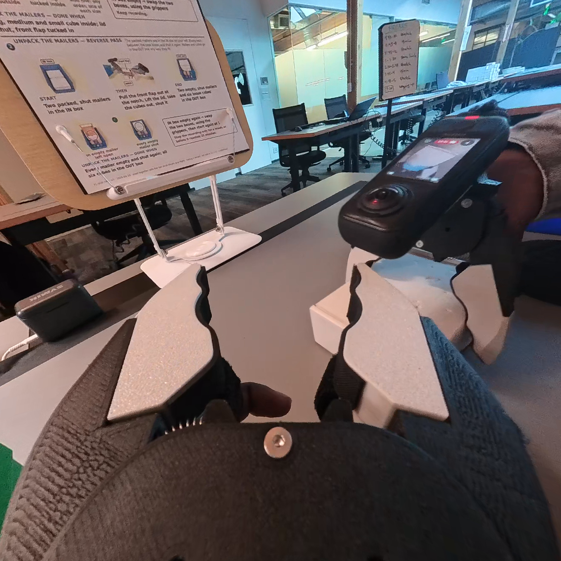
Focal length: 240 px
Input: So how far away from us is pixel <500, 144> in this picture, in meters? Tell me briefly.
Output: Measured from the camera, pixel <500, 144> is 0.13 m away.
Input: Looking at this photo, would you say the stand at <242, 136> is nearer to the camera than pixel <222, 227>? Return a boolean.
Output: true
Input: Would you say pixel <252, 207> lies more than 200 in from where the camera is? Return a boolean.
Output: false
